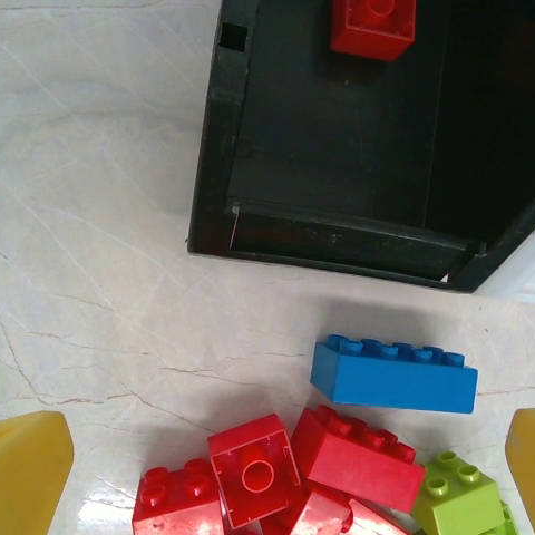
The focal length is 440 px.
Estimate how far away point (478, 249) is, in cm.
16.6
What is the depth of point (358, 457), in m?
0.17
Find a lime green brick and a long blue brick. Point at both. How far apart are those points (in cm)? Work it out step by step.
Lime green brick: at (453, 490), depth ≈ 18.6 cm
Long blue brick: at (392, 373), depth ≈ 17.5 cm
Offset in the image plane ≈ 6.1 cm
Depth offset = 18.6 - 17.5 = 1.1 cm
Total distance = √(offset in the image plane² + depth offset²) = √(6.1² + 1.1²) = 6.2 cm
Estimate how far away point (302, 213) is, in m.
0.16
